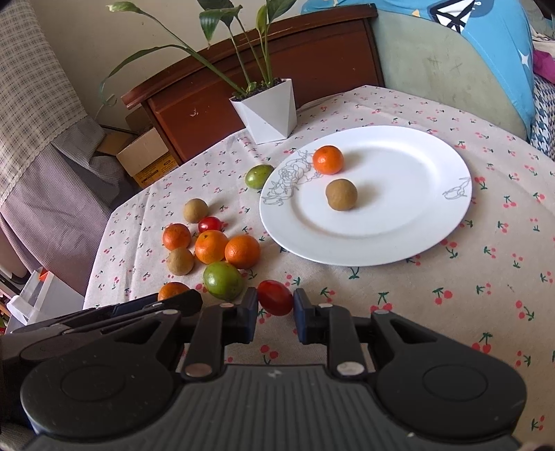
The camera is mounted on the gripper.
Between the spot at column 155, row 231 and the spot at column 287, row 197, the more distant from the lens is the spot at column 155, row 231.
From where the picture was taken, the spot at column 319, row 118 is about forty centimetres away.
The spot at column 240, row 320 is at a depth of ten centimetres.
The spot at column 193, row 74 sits thirty-five centimetres from the camera.
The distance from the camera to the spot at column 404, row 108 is thirty-two centimetres.
